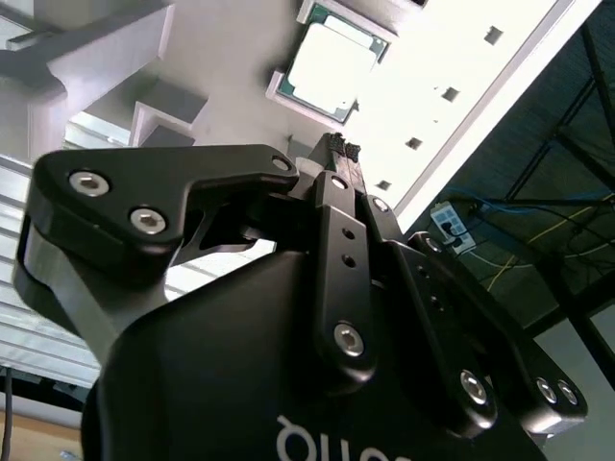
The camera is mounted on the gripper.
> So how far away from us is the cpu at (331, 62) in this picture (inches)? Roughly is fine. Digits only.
9
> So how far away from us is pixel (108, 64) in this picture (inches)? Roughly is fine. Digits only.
7
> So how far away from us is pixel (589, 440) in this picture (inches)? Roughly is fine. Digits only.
51
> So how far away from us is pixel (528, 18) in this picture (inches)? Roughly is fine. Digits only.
9
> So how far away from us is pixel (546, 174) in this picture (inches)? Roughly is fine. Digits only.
46
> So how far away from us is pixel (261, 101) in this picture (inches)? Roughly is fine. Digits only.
10
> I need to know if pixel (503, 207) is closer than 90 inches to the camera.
yes
